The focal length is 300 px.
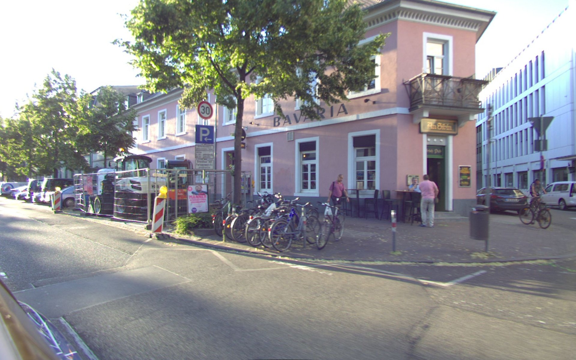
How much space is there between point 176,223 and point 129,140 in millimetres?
9990

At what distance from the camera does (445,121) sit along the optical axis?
40.1ft

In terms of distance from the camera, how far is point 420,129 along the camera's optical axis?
11955 mm

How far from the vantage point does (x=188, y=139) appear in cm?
2178

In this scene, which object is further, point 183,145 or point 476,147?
point 183,145

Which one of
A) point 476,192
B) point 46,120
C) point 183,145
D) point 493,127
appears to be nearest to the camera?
point 493,127

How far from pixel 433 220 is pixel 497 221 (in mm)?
4781

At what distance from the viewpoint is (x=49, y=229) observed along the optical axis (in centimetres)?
1028

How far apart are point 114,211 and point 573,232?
19.2 metres

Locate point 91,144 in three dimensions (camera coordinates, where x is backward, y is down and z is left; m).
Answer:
(-18.38, -2.06, 11.75)

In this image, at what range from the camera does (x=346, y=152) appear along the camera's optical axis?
520 inches

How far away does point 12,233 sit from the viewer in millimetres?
9323

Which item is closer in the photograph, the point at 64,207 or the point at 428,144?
the point at 428,144

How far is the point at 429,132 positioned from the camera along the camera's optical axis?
12.0 metres

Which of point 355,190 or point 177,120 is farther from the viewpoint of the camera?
point 177,120

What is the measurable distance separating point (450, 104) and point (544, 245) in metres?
5.86

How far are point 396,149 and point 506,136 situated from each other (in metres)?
35.5

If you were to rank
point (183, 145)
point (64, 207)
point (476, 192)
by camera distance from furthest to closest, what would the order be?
point (183, 145) > point (64, 207) > point (476, 192)

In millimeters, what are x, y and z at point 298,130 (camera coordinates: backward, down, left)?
(-14967, -2385, -727)

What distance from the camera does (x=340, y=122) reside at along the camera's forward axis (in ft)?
43.9

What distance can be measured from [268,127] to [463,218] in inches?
399

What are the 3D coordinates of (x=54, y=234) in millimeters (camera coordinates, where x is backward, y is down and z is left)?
(-9129, 1640, 7000)

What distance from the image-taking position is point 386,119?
12023mm
